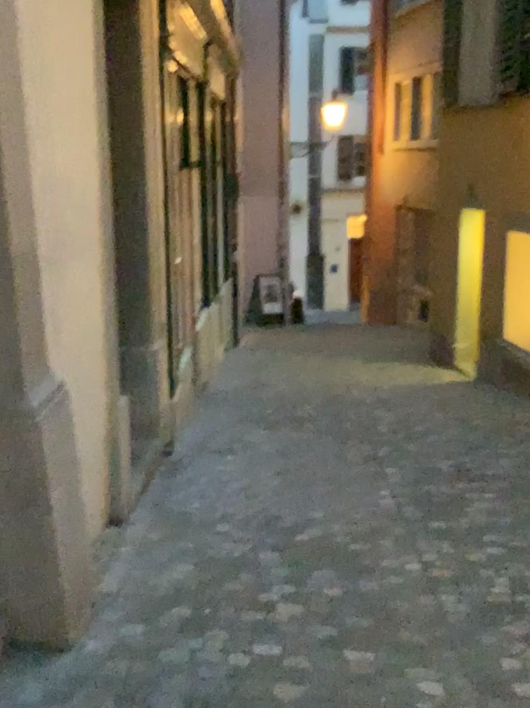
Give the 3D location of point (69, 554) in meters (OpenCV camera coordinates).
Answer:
(-0.64, 0.66, 3.03)

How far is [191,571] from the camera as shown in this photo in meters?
3.79

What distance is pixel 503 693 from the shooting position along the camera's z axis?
2.84 m

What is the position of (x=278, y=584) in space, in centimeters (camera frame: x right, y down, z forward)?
(5, 92, 368)

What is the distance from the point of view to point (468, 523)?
462cm

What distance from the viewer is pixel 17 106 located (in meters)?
2.79

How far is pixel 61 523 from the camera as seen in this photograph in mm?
2998

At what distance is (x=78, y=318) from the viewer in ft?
12.1

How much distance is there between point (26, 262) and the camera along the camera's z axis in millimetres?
2884

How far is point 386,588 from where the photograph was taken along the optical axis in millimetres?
3692

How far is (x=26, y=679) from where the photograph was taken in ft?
9.05
